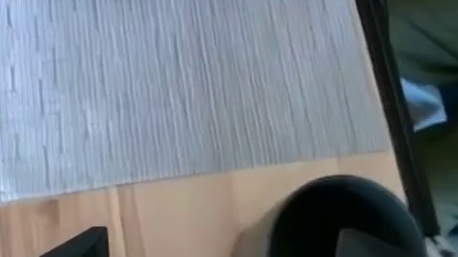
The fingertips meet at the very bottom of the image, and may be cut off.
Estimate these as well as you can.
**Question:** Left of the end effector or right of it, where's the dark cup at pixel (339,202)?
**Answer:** Going by the photo, right.

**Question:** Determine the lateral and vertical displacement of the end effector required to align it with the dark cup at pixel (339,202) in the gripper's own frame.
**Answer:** Go 7 cm to the right and 3 cm down.

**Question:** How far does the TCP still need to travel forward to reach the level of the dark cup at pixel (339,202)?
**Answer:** Roughly 11 cm ahead of the tips.

